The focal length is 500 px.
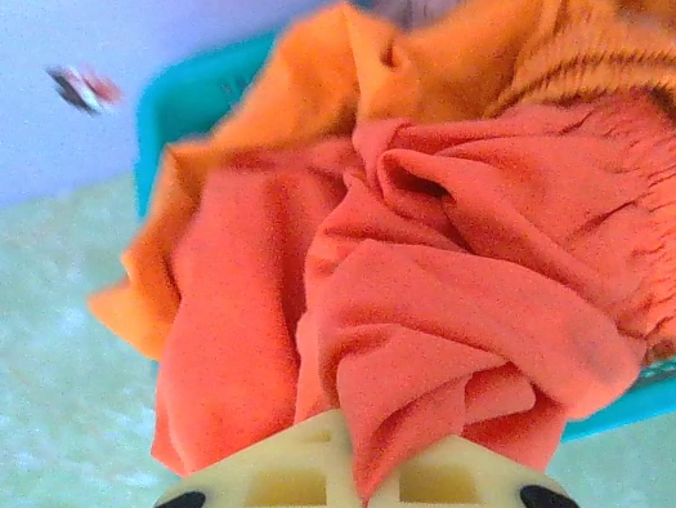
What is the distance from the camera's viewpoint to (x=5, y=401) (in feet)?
1.206

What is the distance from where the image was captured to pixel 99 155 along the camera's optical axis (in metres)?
0.393

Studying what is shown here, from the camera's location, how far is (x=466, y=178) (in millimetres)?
156

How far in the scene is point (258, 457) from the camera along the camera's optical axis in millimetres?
74

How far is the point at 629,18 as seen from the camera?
0.209 meters

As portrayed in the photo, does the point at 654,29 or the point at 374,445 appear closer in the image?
the point at 374,445

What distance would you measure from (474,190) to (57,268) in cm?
36.0

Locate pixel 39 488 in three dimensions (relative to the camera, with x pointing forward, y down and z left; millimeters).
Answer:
(344, 156, 200)

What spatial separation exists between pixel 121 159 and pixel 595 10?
346mm

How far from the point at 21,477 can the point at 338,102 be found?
0.326 meters

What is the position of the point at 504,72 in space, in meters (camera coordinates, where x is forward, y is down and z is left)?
(0.245, -0.091, -0.083)

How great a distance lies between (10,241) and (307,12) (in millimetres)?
304

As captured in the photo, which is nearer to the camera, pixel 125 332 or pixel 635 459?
pixel 125 332

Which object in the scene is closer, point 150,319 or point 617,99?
point 617,99

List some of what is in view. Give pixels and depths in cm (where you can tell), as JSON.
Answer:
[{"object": "basket", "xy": [188, 101], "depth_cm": 31.4}, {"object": "red-orange shorts", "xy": [452, 301]}, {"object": "lighter orange shorts", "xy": [581, 30], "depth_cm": 21.1}]

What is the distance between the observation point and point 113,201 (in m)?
0.412

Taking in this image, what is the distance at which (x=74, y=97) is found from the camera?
1.098 ft

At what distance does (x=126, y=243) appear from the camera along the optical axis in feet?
1.302
